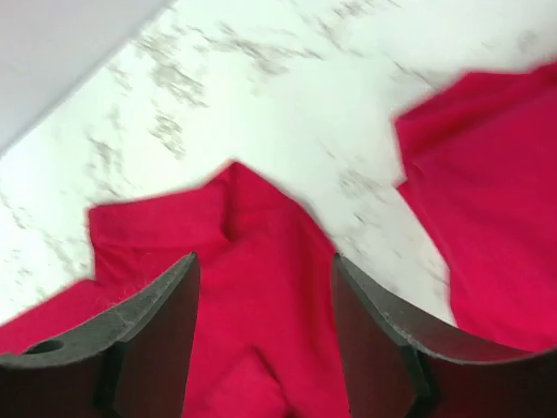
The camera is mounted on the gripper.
(1) which of the spot at (421, 374) and the spot at (220, 256) does the camera see from farther away
Solution: The spot at (220, 256).
(2) Say the depth of the spot at (153, 411).
Solution: 9.0 cm.
(3) Say the depth of the spot at (533, 83).
Solution: 23.1 cm.
(4) Is the gap between the camera and the spot at (3, 130) smaller than 100 cm? Write 1 for yes and 0 for no.
Solution: 1
(5) Which of the two, the spot at (442, 237) or the spot at (421, 242), is further from the camera?
Solution: The spot at (421, 242).
